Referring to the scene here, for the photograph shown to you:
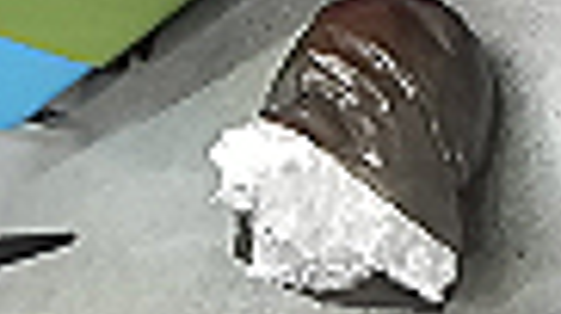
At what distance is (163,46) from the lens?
4.603 feet

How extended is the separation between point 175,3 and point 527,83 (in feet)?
2.392

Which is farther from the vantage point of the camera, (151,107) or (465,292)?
(151,107)

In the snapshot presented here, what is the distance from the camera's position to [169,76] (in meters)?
1.341

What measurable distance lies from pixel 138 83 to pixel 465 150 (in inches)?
41.86

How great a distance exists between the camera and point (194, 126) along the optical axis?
1210 millimetres

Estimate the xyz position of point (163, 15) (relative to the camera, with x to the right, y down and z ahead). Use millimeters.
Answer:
(-224, -279, 1173)

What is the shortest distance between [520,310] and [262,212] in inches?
12.18

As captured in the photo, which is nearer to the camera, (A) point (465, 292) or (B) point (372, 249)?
(B) point (372, 249)

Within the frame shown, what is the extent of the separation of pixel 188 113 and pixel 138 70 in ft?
1.002

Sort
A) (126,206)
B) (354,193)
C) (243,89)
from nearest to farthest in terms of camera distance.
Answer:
(354,193) → (243,89) → (126,206)

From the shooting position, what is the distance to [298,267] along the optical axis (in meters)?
0.620

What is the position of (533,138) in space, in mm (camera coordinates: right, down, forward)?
(293, -23, 613)

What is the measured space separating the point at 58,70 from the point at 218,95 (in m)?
0.467

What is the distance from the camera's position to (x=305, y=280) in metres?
0.622

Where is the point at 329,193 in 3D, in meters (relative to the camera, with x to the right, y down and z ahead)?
(0.046, 0.034, 0.507)

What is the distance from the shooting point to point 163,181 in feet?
4.144

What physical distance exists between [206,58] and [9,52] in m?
0.436

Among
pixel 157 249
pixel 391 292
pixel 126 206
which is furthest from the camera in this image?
pixel 126 206

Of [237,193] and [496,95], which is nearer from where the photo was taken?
[237,193]

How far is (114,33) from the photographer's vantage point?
1236mm

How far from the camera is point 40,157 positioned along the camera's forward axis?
1.902m

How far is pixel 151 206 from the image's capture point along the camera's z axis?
1.279 meters
